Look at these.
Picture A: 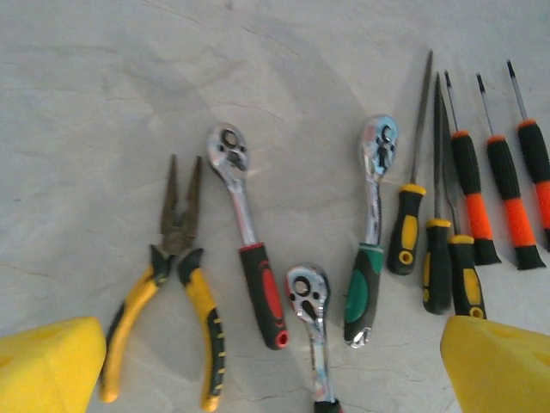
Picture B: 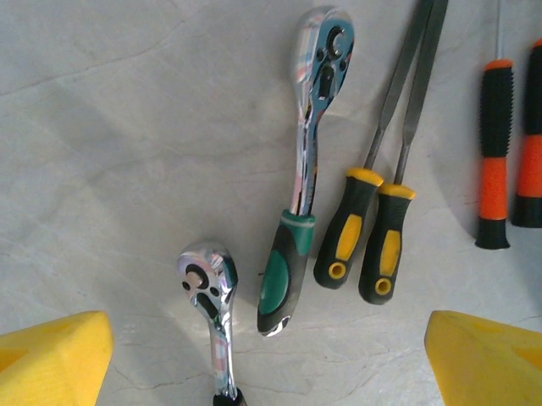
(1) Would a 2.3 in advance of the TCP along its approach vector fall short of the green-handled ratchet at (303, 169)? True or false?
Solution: true
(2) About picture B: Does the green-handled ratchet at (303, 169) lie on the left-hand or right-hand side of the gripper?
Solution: right
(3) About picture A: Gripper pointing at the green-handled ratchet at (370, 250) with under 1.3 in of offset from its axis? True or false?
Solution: false
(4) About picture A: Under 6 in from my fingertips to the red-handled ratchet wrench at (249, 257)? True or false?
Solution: true
